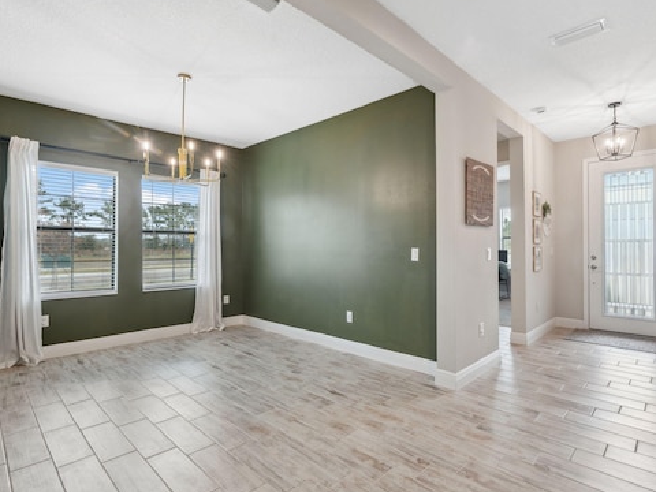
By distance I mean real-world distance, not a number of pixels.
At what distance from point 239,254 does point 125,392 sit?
3.00 m

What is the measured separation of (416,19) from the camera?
2593 mm

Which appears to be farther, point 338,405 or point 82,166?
point 82,166

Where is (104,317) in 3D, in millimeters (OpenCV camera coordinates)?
(-2692, 870, 4750)

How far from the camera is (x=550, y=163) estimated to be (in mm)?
5328

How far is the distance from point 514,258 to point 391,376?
2.25 m

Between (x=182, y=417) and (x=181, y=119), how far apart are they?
3.53 m

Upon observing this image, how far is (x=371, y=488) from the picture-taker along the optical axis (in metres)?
1.95

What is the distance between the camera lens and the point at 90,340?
462cm

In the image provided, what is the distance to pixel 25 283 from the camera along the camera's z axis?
412cm

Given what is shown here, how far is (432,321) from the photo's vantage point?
365cm

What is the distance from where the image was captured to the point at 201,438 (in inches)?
99.0

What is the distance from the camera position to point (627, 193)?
489 cm

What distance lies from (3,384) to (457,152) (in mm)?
4537

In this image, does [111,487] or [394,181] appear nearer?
[111,487]

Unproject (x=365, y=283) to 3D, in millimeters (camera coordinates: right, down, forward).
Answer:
(439, 426, 4274)

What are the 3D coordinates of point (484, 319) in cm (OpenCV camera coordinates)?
(156, 73, 368)

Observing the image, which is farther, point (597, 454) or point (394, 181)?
point (394, 181)

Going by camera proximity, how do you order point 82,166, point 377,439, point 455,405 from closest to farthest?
point 377,439
point 455,405
point 82,166

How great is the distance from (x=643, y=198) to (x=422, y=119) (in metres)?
3.43

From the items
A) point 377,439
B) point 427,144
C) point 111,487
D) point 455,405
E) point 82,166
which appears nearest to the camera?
point 111,487

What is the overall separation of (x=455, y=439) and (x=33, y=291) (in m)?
4.37

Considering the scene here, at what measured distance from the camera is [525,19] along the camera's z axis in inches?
100
